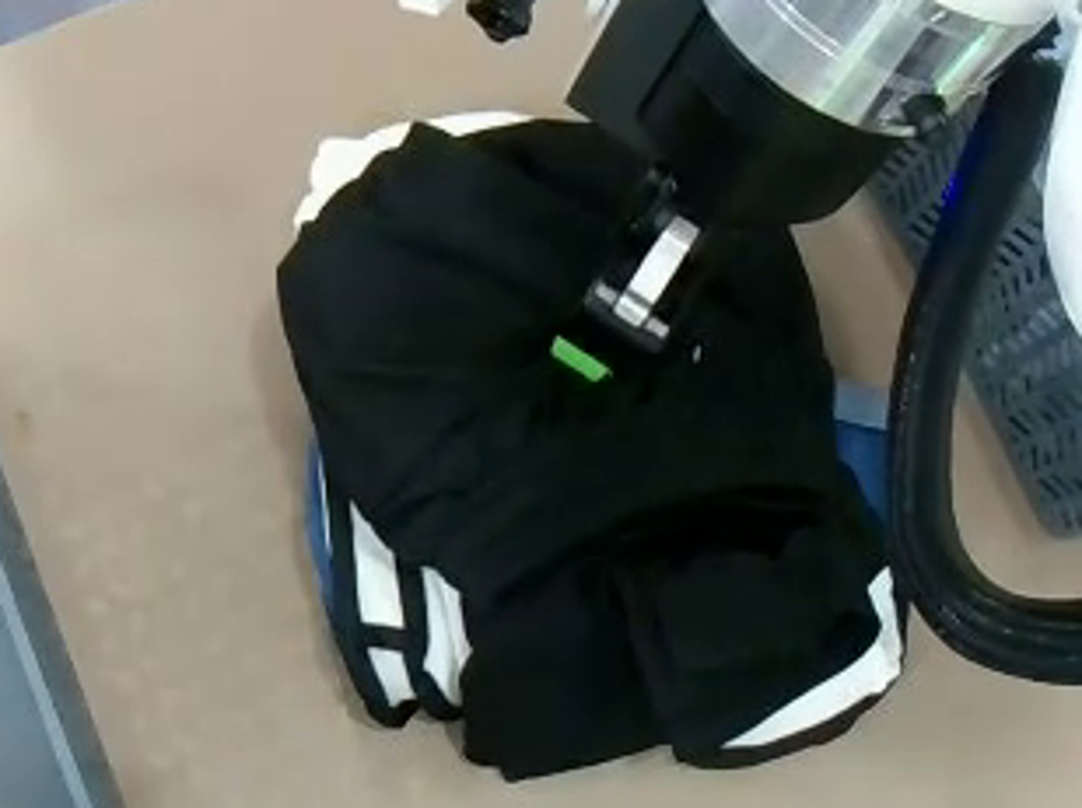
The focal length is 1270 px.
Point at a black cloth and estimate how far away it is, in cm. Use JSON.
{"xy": [649, 533], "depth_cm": 46.8}
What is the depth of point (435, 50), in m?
0.58
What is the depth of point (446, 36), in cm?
58.0
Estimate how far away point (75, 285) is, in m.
0.55
